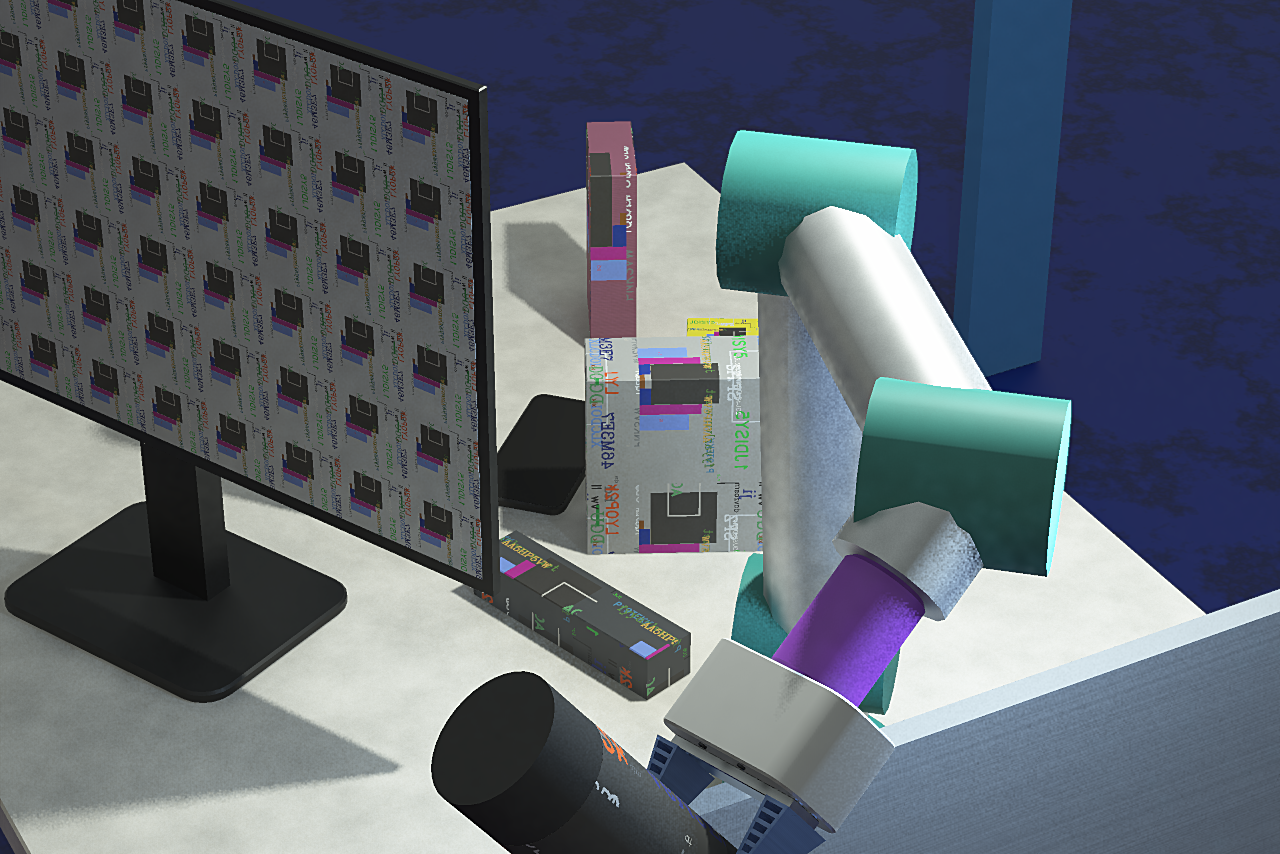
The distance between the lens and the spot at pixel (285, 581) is 2.3m.
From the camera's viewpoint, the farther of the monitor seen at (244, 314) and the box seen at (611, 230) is the box.
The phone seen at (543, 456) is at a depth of 2.4m.
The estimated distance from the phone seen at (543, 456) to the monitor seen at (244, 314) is 0.4m.
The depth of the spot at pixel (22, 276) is 2.2m.
